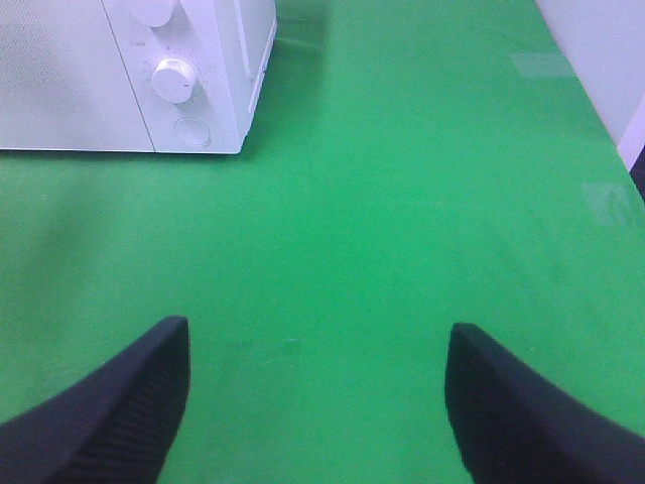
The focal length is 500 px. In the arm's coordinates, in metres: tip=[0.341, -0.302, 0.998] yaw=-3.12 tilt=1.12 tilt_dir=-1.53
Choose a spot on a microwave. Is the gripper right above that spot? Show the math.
Microwave: pixel (162, 76)
Where the gripper would land: below the picture
Gap right in the picture ~ -0.139 m
Gap up in the picture ~ 0.339 m
Picture right, in the arm's axes = (cos(yaw), sin(yaw)) = (cos(-3.12), sin(-3.12)) = (-1.000, -0.022)
Picture up, in the arm's axes = (-sin(yaw), cos(yaw)) = (0.022, -1.000)
Move = gap right * picture right + gap up * picture up = -0.139 * (-1.000, -0.022) + 0.339 * (0.022, -1.000) = (0.146, -0.336) m
Goal = tip + move = (0.341, -0.302) + (0.146, -0.336) = (0.487, -0.638) m
Length of the move = sqrt(0.146**2 + (-0.336)**2) = 0.366 m
Lined up (within 0.02 m)? 0.366 >= 0.02, so no
